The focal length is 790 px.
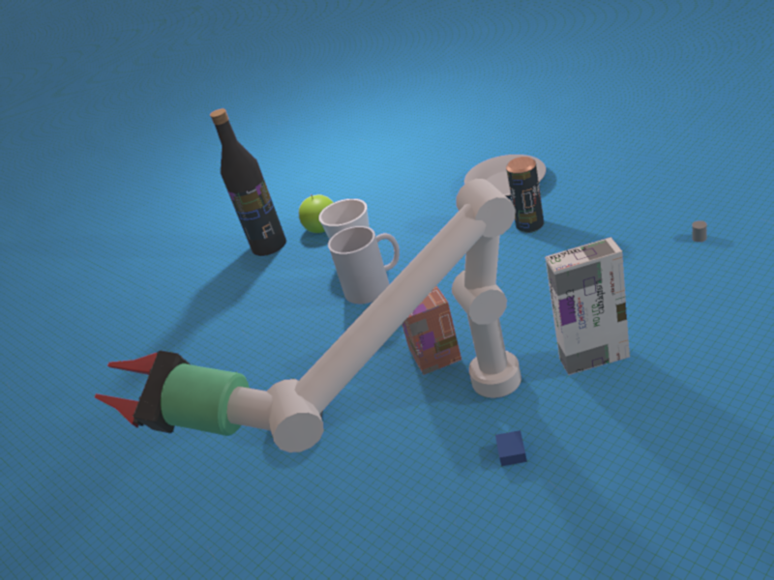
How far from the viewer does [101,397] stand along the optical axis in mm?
932

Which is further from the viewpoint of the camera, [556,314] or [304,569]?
[556,314]

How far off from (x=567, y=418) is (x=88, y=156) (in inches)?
68.09

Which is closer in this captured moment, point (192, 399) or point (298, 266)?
point (192, 399)

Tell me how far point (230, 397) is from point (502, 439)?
14.94 inches

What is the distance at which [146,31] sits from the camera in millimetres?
3255

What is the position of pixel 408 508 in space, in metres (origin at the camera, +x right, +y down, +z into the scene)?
(0.028, 0.282, 1.019)

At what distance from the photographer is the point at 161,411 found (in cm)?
89.0

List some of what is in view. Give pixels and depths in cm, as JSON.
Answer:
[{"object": "mug", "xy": [361, 264], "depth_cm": 134.8}, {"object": "bottle", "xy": [248, 190], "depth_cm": 151.9}]

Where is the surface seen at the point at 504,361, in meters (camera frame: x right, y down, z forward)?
(0.167, 0.101, 1.124)

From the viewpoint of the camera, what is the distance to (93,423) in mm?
1306

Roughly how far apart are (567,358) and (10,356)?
106.7 cm

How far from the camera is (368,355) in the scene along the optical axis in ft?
2.95

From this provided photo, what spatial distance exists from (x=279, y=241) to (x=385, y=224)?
21.8cm

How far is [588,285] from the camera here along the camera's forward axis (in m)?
1.05

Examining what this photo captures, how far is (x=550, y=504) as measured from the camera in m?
0.97

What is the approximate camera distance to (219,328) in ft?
4.72

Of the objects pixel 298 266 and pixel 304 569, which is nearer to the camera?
pixel 304 569
